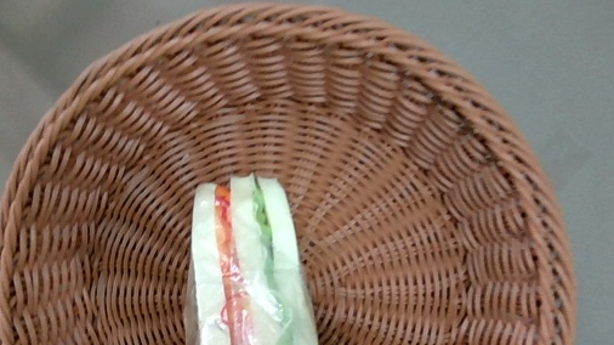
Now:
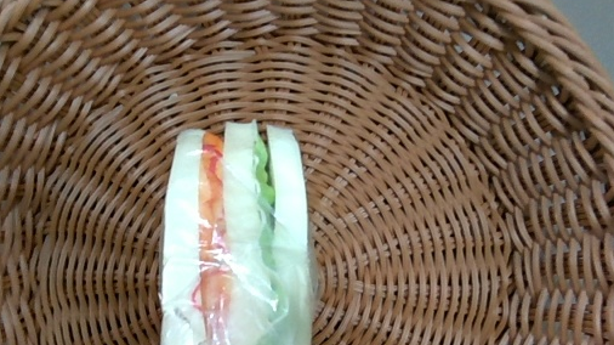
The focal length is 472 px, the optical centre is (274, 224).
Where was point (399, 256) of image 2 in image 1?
[372, 265]
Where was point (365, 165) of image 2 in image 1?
[339, 197]
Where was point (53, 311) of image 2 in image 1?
[112, 329]
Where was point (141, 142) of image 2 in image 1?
[165, 195]
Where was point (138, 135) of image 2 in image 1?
[162, 189]
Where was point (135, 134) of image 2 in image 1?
[160, 189]
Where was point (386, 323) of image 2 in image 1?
[367, 318]
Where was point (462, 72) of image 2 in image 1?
[406, 118]
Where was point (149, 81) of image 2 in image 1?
[167, 146]
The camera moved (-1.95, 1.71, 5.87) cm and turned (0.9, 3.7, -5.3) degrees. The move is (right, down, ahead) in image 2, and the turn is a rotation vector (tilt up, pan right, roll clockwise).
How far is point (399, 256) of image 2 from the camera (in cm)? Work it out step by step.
In image 1: (372, 265)
Lens distortion: small
Without the rotation = (372, 265) rotated by (-0.9, -3.7, 5.3) degrees = (336, 279)
Disparity in x = 336 - 399 = -63 px
Pixels from centre = 336 - 274 = 62 px
Depth = (focal length * move right - pixels from centre * move ahead) / disparity = (472 * (-1.95) - 62 * 5.87) / (-63) = (-920.4 - 363.94) / (-63) = -1284.34 / (-63) = 20.4 cm
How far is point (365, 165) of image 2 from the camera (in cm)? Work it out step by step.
In image 1: (339, 197)
Lens distortion: small
Without the rotation = (339, 197) rotated by (-0.9, -3.7, 5.3) degrees = (310, 209)
Disparity in x = 310 - 365 = -55 px
Pixels from centre = 310 - 274 = 36 px
Depth = (focal length * move right - pixels from centre * move ahead) / disparity = (472 * (-1.95) - 36 * 5.87) / (-55) = (-920.4 - 211.32) / (-55) = -1131.72 / (-55) = 20.6 cm
